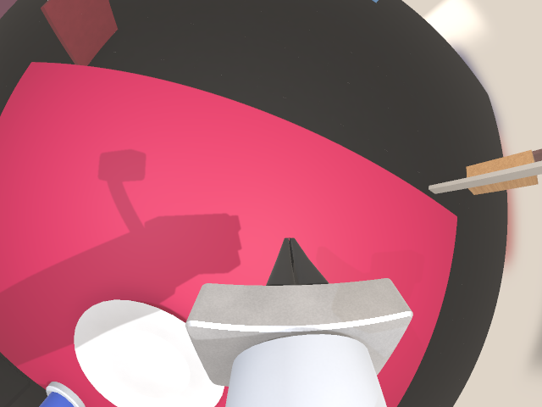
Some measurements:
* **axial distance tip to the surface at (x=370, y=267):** 13 cm.
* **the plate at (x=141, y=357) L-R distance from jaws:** Left: 20 cm.
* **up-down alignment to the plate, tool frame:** Down: 19 cm.
